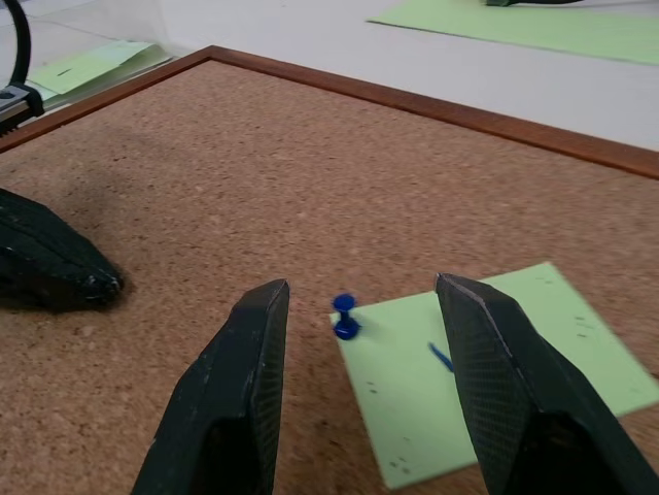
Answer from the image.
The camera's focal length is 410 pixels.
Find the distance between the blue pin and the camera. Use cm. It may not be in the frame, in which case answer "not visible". Roughly 11.5 cm.
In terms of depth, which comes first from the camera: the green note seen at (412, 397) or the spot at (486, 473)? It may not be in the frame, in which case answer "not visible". The spot at (486, 473).
